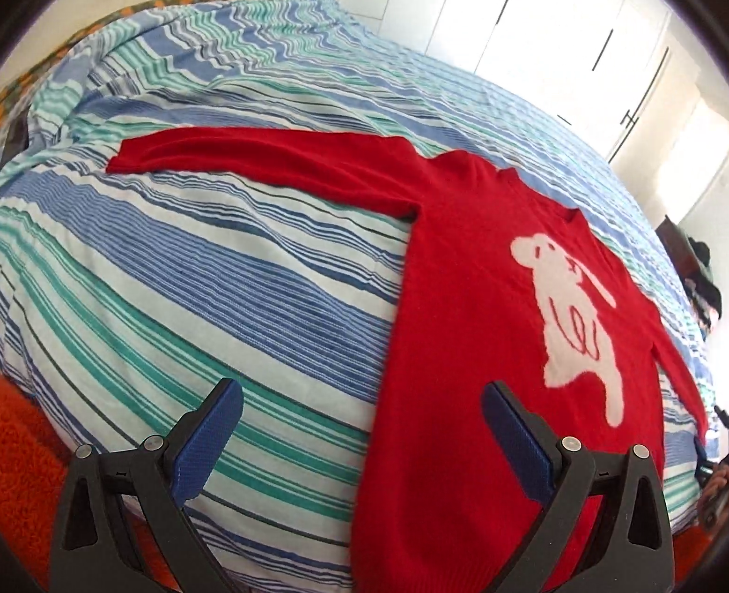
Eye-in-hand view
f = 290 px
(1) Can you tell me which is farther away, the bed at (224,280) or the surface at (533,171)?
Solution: the surface at (533,171)
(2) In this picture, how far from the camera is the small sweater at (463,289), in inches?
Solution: 7.7 in
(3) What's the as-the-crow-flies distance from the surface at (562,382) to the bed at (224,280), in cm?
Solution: 23.9 cm
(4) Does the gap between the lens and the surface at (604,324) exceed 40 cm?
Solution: no
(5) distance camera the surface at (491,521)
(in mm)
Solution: 112 mm
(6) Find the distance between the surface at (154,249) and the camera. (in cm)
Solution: 15.3 cm
